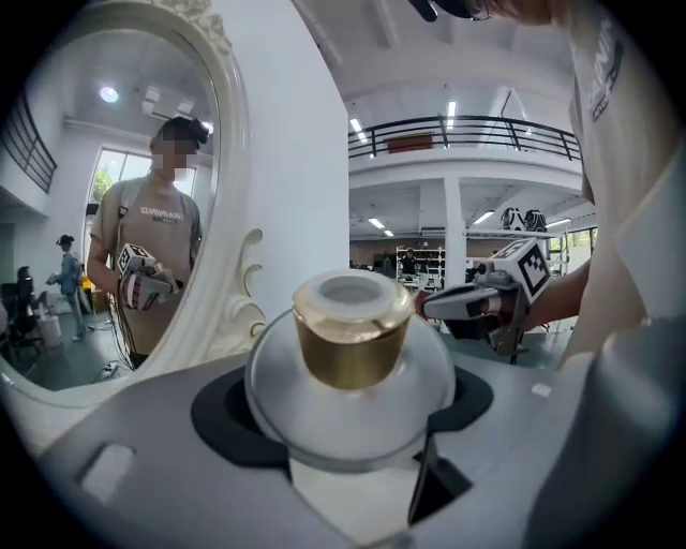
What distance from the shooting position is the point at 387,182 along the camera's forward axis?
7.625 ft

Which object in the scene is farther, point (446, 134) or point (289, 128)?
point (446, 134)

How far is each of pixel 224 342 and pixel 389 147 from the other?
3328 mm

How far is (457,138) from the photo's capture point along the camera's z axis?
194.3 centimetres

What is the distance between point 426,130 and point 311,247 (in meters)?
3.301

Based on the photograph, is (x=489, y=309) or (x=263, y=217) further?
(x=263, y=217)

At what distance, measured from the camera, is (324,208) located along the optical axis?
0.554 meters

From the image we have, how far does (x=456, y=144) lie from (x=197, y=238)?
346.8 cm

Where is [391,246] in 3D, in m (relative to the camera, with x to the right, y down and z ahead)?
(1.466, -0.816, 4.954)

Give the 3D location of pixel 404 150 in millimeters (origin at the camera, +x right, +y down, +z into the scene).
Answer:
(1020, -2093, 2304)

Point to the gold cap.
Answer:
(351, 337)

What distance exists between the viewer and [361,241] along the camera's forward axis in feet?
17.250

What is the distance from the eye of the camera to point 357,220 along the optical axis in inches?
160.94

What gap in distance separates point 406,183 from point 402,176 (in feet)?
0.620

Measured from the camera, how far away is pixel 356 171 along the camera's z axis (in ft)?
7.973

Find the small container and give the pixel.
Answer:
[351, 413]

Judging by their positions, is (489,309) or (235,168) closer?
(489,309)

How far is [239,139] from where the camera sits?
0.633 ft

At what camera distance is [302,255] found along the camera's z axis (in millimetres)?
449
